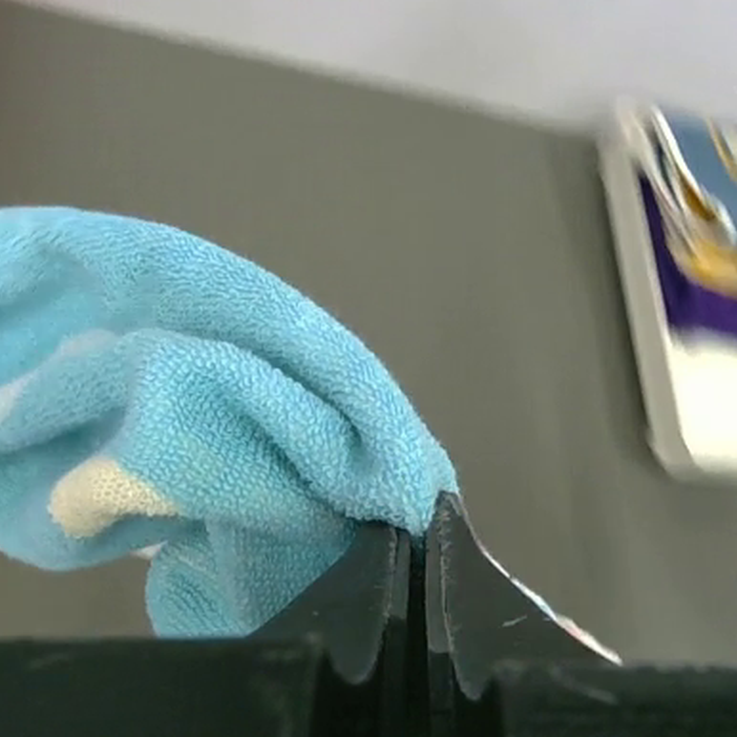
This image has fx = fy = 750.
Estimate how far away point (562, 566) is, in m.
0.473
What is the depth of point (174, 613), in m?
0.139
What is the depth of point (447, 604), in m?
0.089
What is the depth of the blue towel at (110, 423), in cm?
14.2
